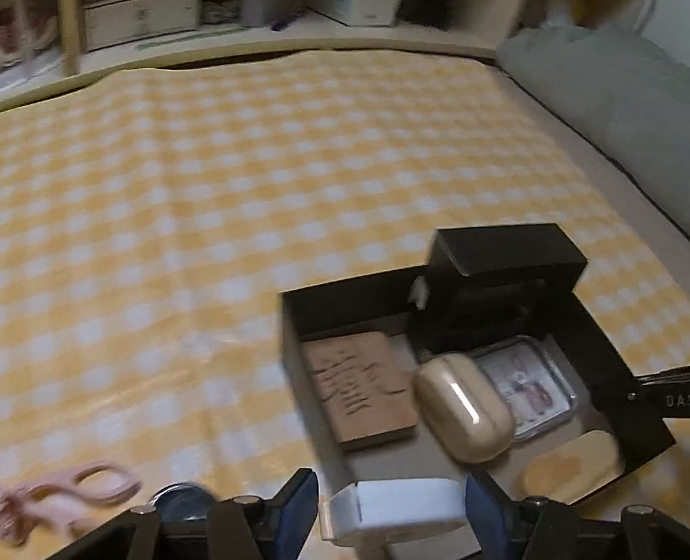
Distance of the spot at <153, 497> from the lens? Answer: About 0.222 m.
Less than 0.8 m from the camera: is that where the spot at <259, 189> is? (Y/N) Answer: Y.
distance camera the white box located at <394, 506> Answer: About 0.121 m.
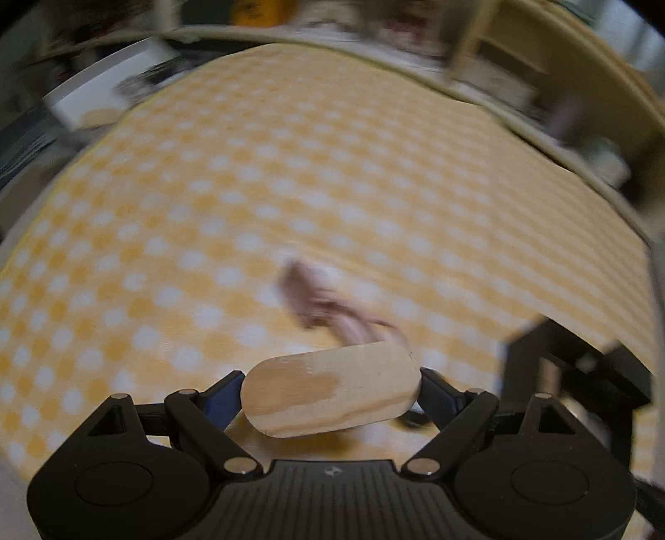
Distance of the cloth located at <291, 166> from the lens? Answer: About 0.335 m.
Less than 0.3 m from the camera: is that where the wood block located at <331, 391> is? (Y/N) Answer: Y.
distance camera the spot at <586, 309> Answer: About 0.349 m.
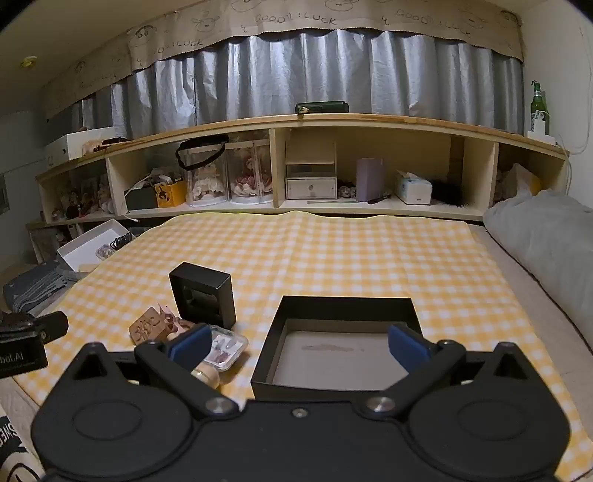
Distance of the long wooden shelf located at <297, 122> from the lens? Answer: About 0.719 m.
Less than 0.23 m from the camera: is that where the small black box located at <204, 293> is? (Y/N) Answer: N.
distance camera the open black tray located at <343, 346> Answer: About 0.399 m.
